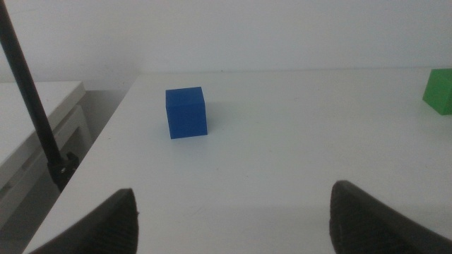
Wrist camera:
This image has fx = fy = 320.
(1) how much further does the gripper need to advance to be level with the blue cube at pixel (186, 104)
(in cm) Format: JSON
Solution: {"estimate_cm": 30.4}
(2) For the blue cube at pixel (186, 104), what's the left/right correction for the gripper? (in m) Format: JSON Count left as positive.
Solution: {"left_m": 0.056}
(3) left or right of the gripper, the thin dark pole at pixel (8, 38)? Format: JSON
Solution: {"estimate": "left"}
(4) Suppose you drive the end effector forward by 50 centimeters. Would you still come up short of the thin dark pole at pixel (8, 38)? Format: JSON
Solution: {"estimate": false}
